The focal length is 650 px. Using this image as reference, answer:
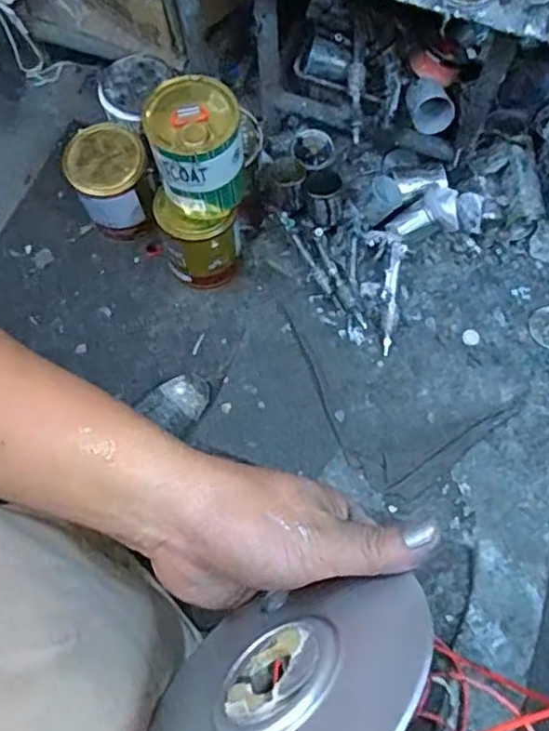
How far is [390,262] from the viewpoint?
4.501 feet

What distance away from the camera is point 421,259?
1413 millimetres

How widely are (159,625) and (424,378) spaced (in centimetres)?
105.4

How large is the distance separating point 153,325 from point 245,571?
115.2cm

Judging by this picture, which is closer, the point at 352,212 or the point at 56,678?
the point at 56,678

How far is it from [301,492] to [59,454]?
11.5 centimetres

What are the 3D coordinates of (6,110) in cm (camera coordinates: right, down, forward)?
(-66.5, -63.8, 160.5)

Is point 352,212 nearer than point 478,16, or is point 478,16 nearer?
point 478,16

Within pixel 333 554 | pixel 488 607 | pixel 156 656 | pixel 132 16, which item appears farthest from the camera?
pixel 132 16

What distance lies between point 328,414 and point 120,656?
3.427 feet

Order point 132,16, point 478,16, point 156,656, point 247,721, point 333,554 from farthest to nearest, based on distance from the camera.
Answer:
point 132,16 → point 478,16 → point 156,656 → point 333,554 → point 247,721

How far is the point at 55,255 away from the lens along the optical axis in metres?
1.453

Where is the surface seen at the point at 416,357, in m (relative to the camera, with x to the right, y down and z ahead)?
(0.298, -0.018, 1.357)

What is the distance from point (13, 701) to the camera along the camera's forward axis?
0.815 ft

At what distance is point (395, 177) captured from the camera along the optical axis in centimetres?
139.5

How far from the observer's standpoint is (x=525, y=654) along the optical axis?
3.899ft

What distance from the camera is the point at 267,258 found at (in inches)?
55.67

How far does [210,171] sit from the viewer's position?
43.68 inches

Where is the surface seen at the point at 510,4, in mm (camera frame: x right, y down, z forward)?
(364, -558, 955)

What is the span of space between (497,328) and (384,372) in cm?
26.4

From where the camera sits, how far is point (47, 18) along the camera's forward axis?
4.760 feet

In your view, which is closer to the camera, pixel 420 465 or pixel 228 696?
pixel 228 696

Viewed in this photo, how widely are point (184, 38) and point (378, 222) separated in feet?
1.843
